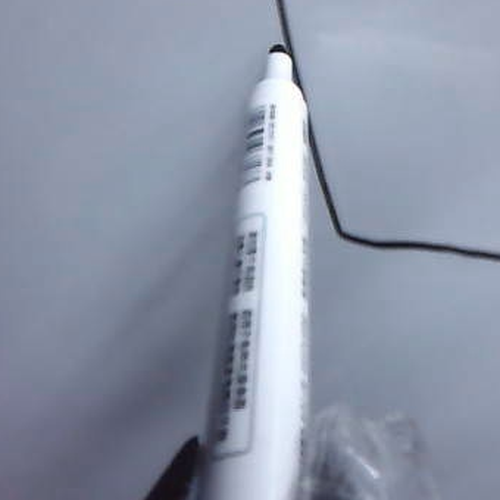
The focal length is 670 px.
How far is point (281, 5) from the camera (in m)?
0.16
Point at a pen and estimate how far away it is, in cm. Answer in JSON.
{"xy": [259, 284], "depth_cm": 10.7}
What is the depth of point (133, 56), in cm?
17.6
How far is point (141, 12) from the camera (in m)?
0.17
